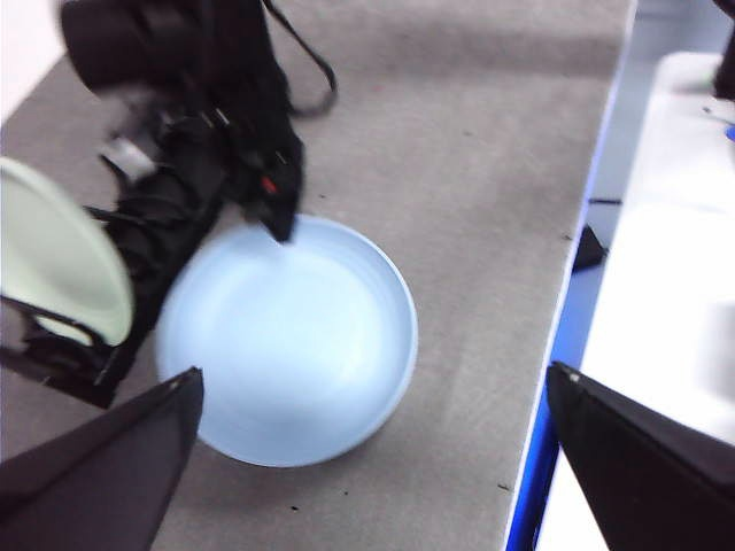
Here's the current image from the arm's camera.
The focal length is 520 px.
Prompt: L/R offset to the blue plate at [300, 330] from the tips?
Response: Left by 2.5 in.

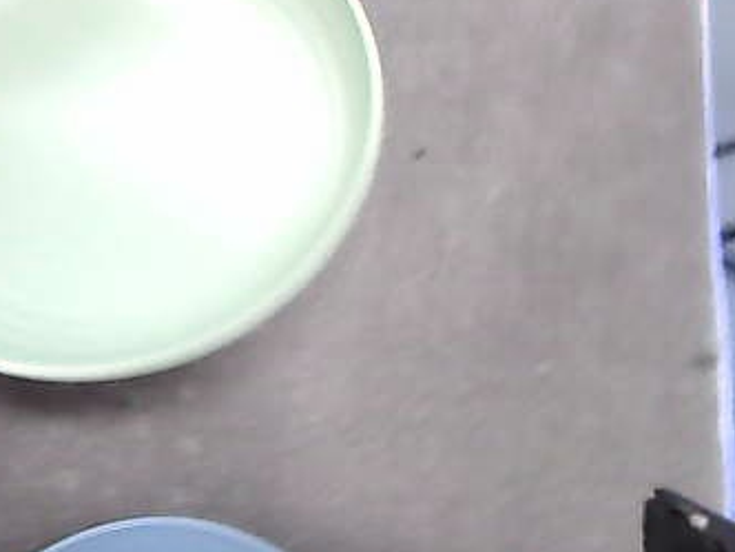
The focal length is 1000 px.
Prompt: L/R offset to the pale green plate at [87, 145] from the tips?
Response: Left by 3.3 in.

